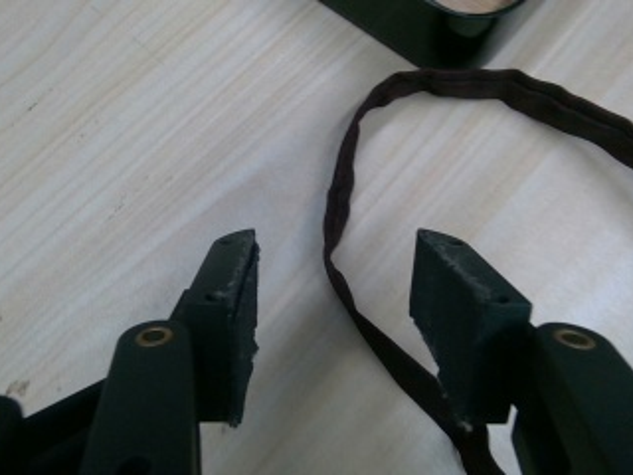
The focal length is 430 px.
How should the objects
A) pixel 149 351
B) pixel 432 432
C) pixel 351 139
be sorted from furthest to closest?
pixel 351 139 → pixel 432 432 → pixel 149 351

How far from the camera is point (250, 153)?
0.501 feet

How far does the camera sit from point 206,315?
0.073 metres

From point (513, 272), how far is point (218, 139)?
0.110 m

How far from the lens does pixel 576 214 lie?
0.143 metres

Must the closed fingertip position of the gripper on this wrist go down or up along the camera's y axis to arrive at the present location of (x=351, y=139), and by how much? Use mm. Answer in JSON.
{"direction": "up", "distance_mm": 42}

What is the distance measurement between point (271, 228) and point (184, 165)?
0.132 ft

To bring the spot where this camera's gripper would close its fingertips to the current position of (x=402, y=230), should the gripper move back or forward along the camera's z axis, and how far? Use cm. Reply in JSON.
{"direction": "forward", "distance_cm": 3.0}

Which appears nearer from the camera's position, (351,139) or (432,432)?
(432,432)

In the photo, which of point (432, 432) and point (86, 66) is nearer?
point (432, 432)

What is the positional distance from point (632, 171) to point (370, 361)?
4.21 inches

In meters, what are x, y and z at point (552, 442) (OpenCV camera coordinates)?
(0.034, 0.029, 0.063)

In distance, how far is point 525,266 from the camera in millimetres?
139

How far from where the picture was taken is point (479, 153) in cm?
14.9

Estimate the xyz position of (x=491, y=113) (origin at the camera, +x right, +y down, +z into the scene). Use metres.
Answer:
(0.061, -0.043, 0.153)

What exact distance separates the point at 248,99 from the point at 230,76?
0.013 m

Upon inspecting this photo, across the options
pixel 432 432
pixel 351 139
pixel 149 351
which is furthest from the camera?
pixel 351 139

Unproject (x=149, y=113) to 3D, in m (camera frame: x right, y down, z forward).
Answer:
(-0.063, -0.046, 0.158)

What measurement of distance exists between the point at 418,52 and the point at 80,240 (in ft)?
0.445

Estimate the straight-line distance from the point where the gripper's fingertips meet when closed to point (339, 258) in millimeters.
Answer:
29

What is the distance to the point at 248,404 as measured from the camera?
133 millimetres

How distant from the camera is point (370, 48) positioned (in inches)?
6.33

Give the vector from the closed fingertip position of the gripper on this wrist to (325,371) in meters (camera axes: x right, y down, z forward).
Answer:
(-0.002, 0.034, 0.020)

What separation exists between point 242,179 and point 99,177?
5.3 cm

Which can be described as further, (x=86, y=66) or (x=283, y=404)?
(x=86, y=66)

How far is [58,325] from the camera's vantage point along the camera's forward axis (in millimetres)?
141

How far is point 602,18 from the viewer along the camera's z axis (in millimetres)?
160
